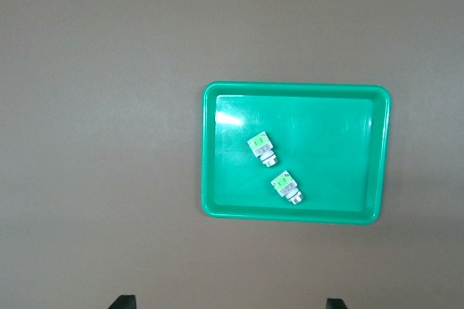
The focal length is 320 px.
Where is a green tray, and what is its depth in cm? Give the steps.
Position in the image: (325, 129)
Opposite edges: (203, 150), (385, 155)
Size in pixels = sqrt((385 - 203)^2 + (155 - 150)^2) = 182 px
Actual size ≈ 33.6 cm
Depth = focal length * actual size / size in pixels = 320 * 33.6 / 182 = 59.1 cm
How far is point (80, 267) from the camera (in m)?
0.683
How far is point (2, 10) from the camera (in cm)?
60.2
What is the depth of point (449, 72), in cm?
57.2
